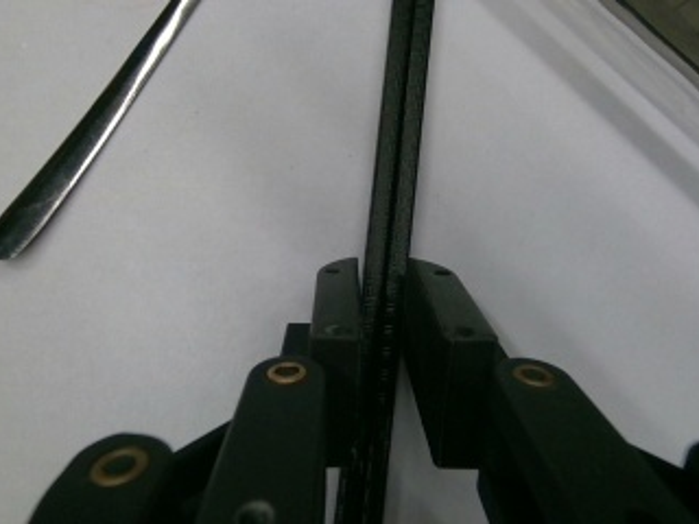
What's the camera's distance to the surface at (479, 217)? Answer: 121 mm.
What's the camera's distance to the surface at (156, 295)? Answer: 108 mm.
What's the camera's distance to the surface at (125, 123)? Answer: 119 mm.
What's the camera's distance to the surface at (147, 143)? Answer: 118 mm.
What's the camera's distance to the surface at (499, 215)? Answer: 122 mm.
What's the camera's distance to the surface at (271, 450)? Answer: 53 mm.
